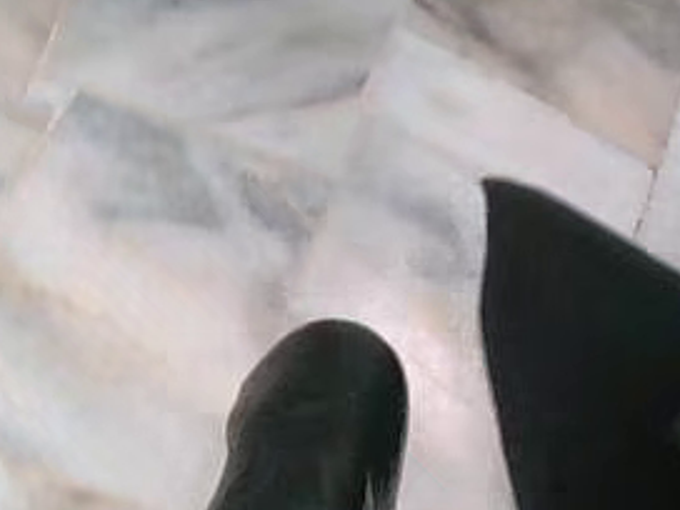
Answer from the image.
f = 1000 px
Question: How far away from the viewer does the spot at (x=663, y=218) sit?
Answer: Around 95 cm

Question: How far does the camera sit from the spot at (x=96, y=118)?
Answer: Around 97 cm

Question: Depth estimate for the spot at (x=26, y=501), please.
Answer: Around 78 cm

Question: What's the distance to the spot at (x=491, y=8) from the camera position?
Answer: Around 107 cm

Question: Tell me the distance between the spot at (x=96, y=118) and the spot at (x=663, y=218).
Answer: Around 54 cm

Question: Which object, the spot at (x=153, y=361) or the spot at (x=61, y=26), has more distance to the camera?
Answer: The spot at (x=61, y=26)

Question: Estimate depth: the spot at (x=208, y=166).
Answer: Around 95 cm

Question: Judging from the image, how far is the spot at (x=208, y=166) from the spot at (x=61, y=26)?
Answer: Around 21 cm

